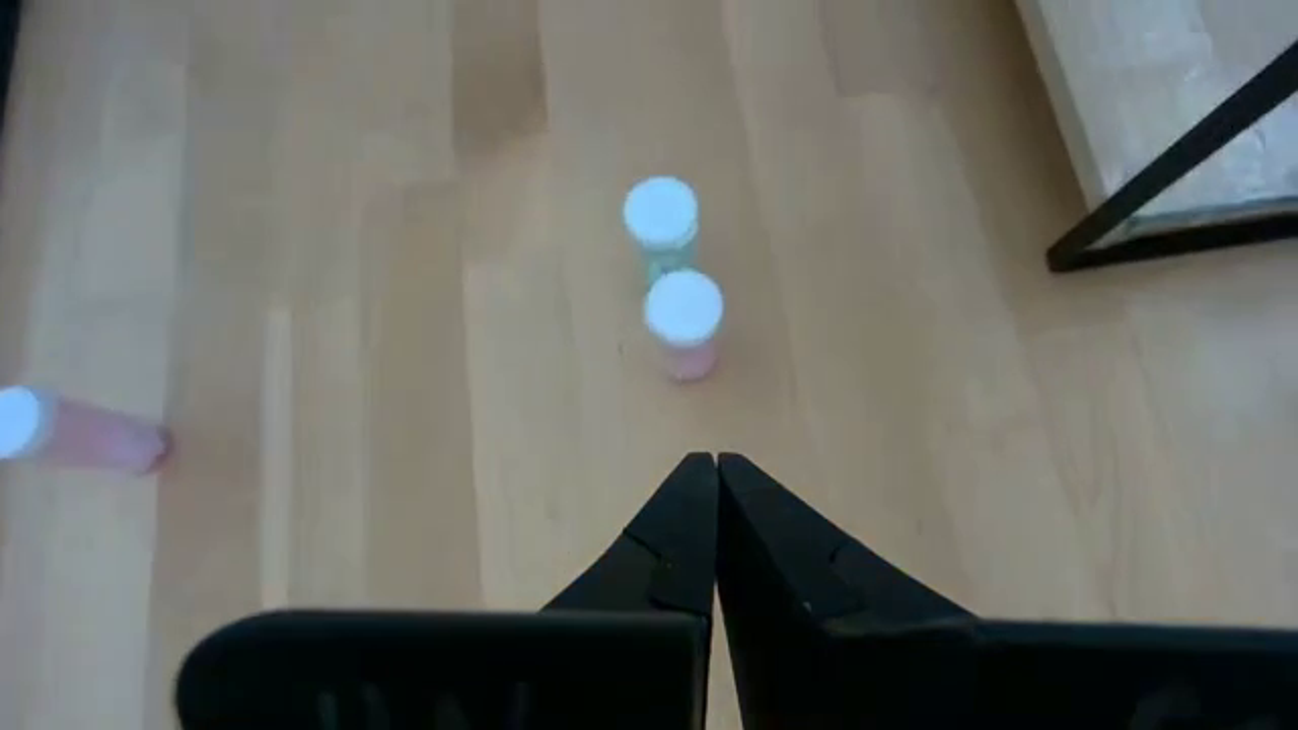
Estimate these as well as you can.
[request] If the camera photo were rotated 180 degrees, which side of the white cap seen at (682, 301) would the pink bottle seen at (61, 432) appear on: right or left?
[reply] right
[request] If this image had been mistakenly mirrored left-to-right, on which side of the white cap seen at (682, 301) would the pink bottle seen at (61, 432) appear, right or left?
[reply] right
